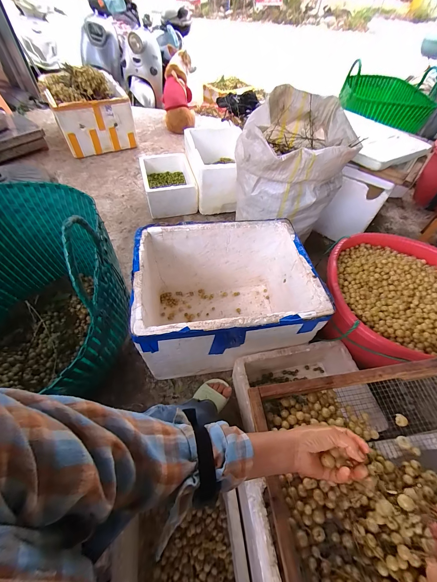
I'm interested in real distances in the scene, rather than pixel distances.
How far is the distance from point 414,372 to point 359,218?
0.813 meters

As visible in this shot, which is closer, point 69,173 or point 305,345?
point 305,345

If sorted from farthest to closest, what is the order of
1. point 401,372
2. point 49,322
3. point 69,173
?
point 69,173 > point 49,322 > point 401,372

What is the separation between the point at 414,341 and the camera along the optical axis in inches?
25.38

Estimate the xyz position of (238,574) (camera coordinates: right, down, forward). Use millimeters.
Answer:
(37, 526, 447)

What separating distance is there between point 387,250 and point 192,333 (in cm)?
73.2

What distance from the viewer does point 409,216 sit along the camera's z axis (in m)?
1.401

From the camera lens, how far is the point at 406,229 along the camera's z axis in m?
1.325

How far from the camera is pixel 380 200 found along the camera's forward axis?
1.012 m

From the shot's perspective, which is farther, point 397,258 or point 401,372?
point 397,258

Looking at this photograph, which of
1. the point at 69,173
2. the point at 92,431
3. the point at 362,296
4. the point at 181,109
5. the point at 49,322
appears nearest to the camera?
the point at 92,431

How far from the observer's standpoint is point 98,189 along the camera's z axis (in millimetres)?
1411

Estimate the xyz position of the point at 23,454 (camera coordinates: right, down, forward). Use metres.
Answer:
(-0.149, 0.125, 0.184)

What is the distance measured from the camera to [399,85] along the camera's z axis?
158.7 centimetres

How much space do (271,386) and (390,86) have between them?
217.8cm

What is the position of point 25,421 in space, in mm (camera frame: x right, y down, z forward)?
(-161, 109, 201)

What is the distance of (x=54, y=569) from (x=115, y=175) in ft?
5.399

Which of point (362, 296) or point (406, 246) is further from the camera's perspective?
point (406, 246)

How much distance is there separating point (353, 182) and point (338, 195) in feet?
0.244

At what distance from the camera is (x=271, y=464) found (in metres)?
0.335

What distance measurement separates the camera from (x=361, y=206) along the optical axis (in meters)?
1.068

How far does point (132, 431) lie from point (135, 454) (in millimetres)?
27

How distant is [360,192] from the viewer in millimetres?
1031
